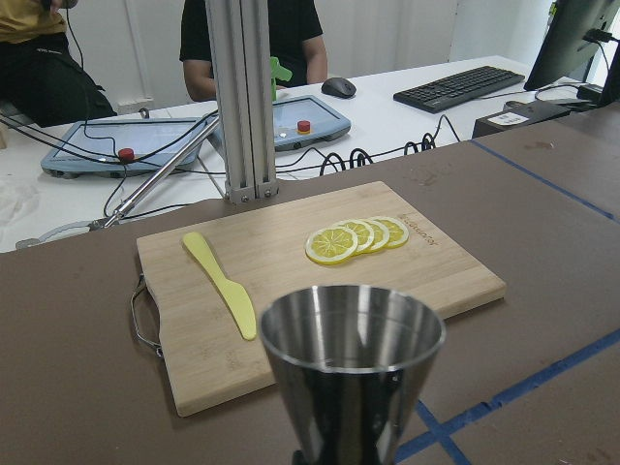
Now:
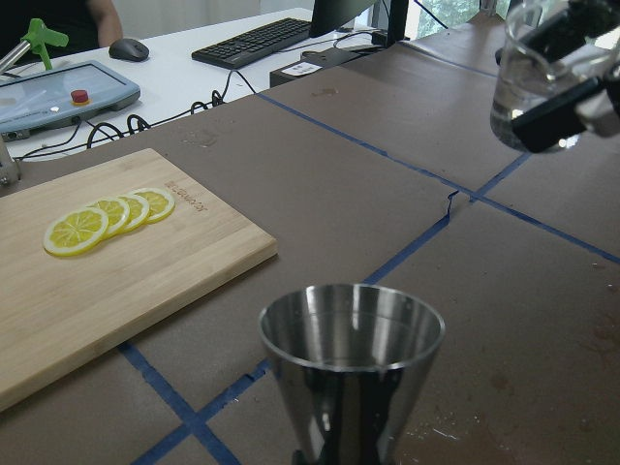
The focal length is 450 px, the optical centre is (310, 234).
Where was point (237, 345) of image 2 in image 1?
[472, 374]
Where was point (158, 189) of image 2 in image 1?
[393, 219]
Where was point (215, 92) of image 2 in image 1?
[427, 134]
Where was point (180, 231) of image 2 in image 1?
[416, 260]
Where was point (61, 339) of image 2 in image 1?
hidden
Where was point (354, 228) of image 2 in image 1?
[581, 286]
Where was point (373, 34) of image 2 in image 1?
[580, 88]
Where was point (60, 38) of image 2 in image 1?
[286, 73]
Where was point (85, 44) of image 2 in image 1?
[298, 79]
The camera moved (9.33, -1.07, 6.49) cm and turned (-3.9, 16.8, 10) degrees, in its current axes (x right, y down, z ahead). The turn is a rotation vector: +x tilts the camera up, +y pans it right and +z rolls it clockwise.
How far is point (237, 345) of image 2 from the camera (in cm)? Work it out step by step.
Match in image 1: (472, 374)
Lens distortion: small
With the camera's turn undone = (472, 374) rotated by (3.9, -16.8, -10) degrees = (350, 317)
Shift in x = 350 - 237 = 113 px
Pixels from centre = 350 - 310 = 40 px
Depth = (focal length * move right - pixels from centre * move ahead) / shift = (450 * 9.33 - 40 * 6.49) / 113 = (4198.5 - 259.6) / 113 = 3938.9 / 113 = 34.9 cm
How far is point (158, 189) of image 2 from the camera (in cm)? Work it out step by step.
Match in image 1: (393, 219)
Lens distortion: small
With the camera's turn undone = (393, 219) rotated by (3.9, -16.8, -10) degrees = (254, 186)
Shift in x = 254 - 158 = 96 px
Pixels from centre = 254 - 310 = -56 px
Depth = (focal length * move right - pixels from centre * move ahead) / shift = (450 * 9.33 - (-56) * 6.49) / 96 = (4198.5 - (-363.44)) / 96 = 4561.94 / 96 = 47.5 cm
